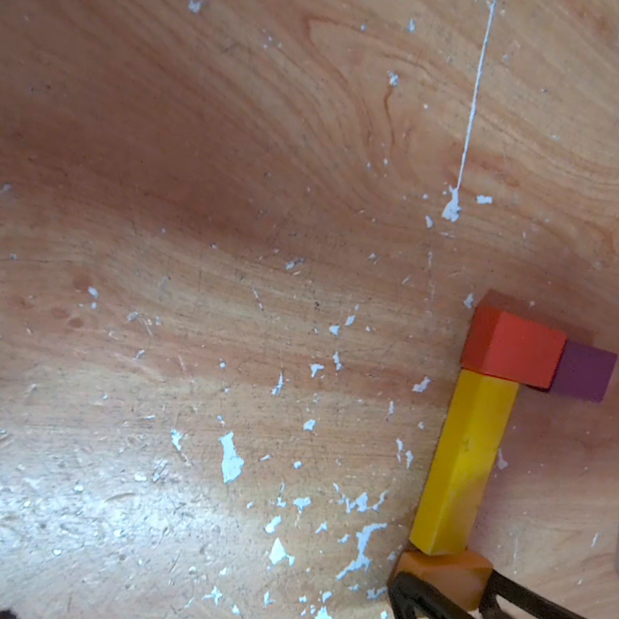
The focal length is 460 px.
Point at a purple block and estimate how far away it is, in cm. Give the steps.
Pixel: (584, 372)
Endpoints: (575, 399), (592, 346)
Span in the image = sqrt((592 - 575)**2 + (399 - 346)**2) = 56 px
Actual span ~ 2.9 cm
Depth = focal length * actual span / span in the image = 460 * 2.9 / 56 = 23.8 cm
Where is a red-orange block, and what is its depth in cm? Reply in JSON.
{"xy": [512, 347], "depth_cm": 22.4}
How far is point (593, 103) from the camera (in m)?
0.229
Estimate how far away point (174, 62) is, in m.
0.138
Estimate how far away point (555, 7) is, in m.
0.202
